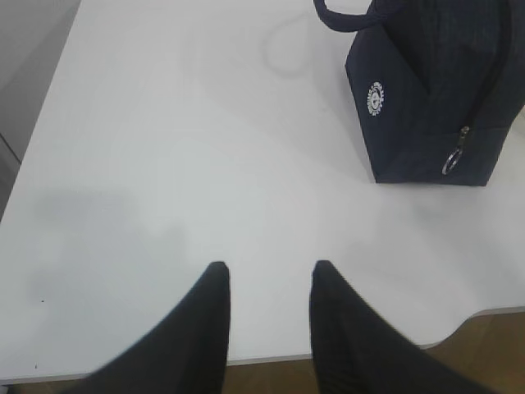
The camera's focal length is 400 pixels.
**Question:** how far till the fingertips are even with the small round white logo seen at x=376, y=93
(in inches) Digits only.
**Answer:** 12.6

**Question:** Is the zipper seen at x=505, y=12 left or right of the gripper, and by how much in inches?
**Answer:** 6.5 right

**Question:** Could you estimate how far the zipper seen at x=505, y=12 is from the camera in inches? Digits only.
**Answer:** 11.1

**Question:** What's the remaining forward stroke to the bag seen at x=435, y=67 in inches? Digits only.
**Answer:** 8.7

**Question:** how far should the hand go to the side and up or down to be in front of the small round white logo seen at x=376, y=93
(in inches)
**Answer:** 4.4 right, 0.5 up

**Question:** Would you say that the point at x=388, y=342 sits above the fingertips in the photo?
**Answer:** no

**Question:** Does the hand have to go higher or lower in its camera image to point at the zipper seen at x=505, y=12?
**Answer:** up

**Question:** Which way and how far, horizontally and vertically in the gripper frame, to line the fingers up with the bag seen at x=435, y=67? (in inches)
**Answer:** 5.0 right, 1.9 up

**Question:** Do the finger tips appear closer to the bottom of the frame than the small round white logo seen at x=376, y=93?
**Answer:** yes

